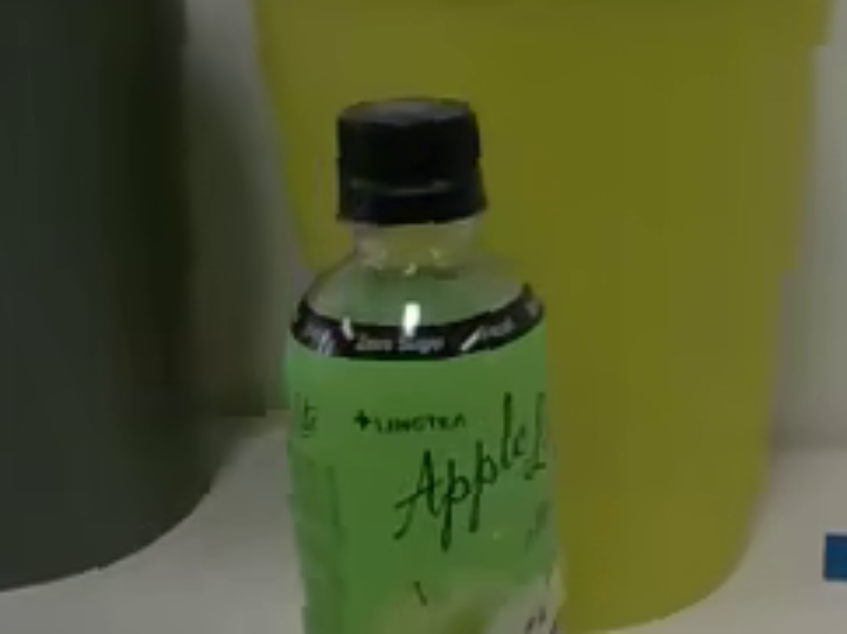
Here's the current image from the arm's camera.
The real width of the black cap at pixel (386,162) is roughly 2.9 centimeters.
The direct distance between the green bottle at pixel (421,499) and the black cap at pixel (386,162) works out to 7.0 centimeters.
